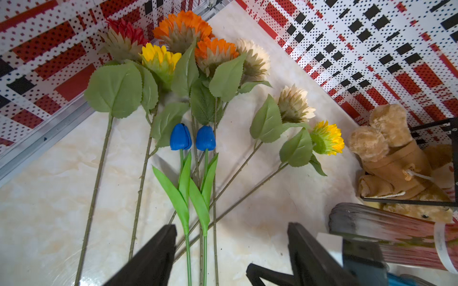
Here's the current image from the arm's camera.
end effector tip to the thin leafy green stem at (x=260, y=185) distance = 9 in
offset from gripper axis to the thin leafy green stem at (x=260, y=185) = right 2 in and down 5 in
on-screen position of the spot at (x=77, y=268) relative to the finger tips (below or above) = below
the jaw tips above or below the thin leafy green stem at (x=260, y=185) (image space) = below
